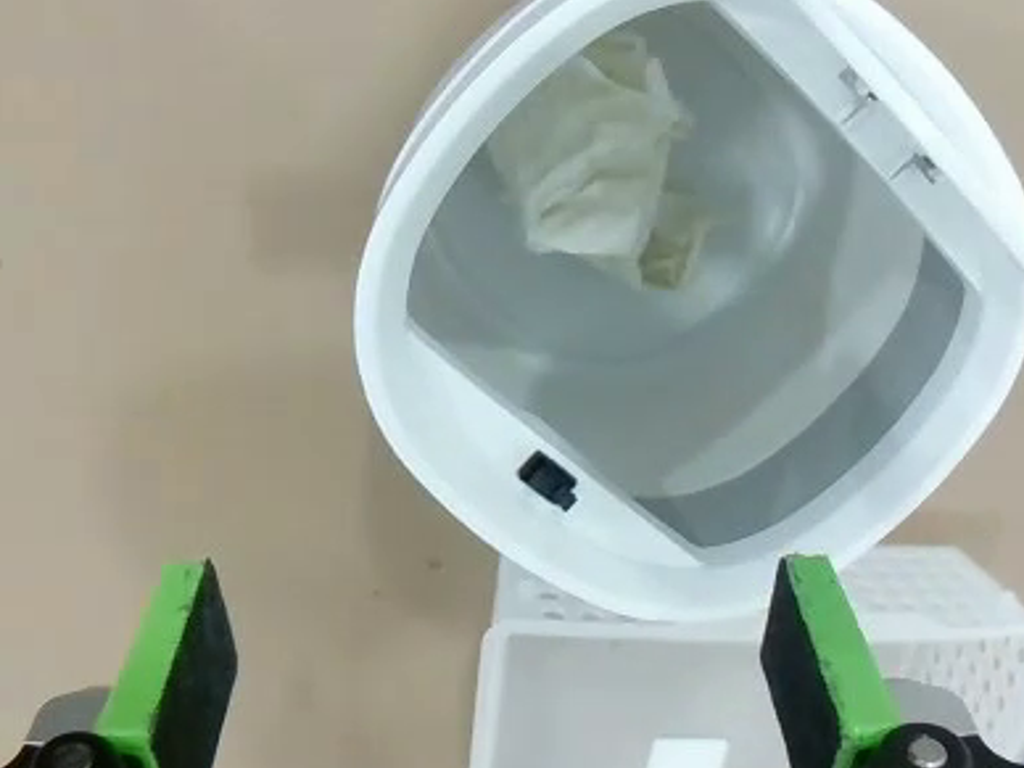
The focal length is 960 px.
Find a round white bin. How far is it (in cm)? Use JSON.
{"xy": [645, 444], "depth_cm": 28.5}
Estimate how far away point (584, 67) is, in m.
0.285
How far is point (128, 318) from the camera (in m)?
0.306
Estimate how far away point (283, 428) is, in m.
0.327
